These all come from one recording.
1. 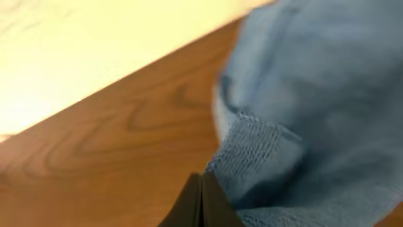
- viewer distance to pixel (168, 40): 303 millimeters
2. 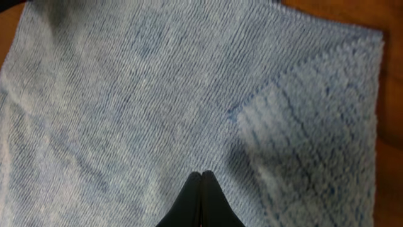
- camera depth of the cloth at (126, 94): 137 millimeters
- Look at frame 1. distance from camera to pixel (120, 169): 287 millimeters
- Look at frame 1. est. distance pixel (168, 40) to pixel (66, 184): 296 millimeters
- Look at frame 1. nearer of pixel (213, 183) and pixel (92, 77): Pixel (213, 183)
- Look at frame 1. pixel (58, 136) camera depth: 411 millimeters
